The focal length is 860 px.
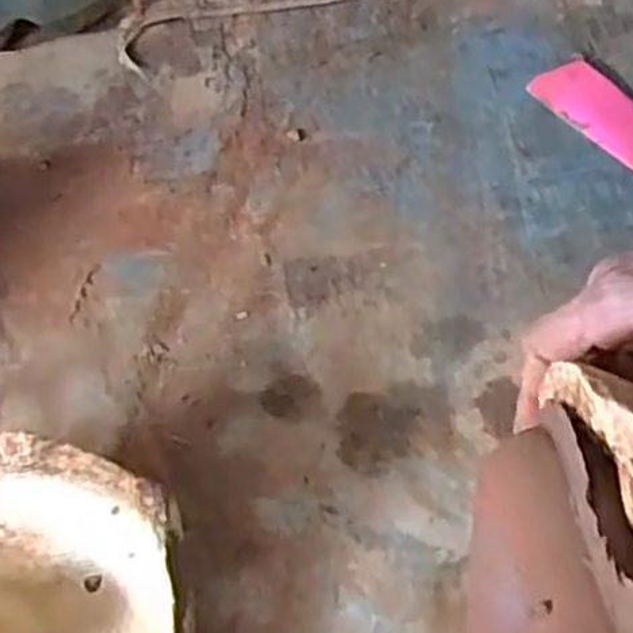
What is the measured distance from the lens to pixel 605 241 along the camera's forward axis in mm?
531

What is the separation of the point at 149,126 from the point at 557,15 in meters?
0.321

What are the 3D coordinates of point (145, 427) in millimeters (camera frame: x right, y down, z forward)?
(-97, 62, 506)

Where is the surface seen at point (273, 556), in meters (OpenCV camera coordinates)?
(-0.022, 0.121, 0.461)

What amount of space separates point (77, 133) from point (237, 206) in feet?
0.478

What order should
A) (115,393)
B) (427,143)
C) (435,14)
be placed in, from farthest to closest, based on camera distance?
(435,14)
(427,143)
(115,393)

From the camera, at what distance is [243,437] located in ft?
1.628

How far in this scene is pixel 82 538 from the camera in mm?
427

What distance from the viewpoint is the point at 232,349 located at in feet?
1.718

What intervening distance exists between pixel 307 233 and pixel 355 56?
163mm

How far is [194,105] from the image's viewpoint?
24.54 inches

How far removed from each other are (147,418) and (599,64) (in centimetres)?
39.6

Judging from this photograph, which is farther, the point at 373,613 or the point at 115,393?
the point at 115,393

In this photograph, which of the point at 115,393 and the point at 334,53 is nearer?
the point at 115,393

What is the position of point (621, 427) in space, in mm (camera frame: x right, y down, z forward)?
(97, 35, 277)

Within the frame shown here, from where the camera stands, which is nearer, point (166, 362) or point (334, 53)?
point (166, 362)

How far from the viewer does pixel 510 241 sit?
0.538 m

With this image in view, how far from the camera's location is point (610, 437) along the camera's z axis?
281 millimetres

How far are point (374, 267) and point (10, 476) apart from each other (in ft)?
0.786

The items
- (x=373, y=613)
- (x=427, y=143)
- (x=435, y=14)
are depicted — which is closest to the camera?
(x=373, y=613)

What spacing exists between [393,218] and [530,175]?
9.7 centimetres

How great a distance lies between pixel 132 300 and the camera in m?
0.547

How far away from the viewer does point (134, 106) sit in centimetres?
62.9
